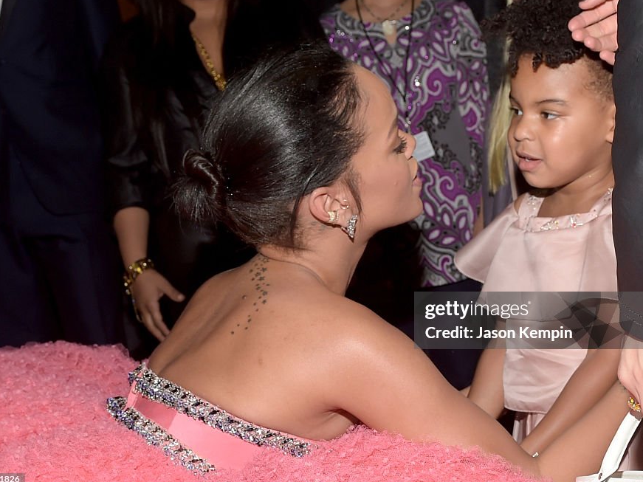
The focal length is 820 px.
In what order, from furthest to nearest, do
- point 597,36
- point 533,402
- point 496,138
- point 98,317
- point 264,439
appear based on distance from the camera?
point 98,317 > point 496,138 > point 533,402 > point 597,36 > point 264,439

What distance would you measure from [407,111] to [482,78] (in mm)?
286

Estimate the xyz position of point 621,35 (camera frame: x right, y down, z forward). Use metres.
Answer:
(0.44, -0.30, 1.20)

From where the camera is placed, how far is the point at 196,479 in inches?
52.3

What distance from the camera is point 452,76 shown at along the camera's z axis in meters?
2.65

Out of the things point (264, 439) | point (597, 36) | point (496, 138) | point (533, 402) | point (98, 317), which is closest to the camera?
point (264, 439)

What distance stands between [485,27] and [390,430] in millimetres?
1159

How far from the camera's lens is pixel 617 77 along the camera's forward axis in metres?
1.21

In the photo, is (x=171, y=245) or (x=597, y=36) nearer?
(x=597, y=36)

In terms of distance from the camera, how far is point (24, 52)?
2796 mm

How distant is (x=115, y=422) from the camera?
1.49m

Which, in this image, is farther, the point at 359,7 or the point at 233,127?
the point at 359,7

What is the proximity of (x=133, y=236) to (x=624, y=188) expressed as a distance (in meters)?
1.78

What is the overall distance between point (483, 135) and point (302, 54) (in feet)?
3.84

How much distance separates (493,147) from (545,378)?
0.81m

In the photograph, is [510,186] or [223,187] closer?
[223,187]

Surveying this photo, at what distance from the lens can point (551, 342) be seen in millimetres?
1922

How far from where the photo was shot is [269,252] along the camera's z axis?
1622 millimetres

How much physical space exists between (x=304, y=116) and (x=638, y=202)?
640 mm

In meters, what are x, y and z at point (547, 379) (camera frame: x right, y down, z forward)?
(0.53, 0.32, 1.92)

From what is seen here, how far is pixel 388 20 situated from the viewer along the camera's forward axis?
105 inches

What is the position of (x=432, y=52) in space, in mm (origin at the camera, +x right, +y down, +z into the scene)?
(361, -609, 2639)

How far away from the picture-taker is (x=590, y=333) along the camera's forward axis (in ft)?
6.07
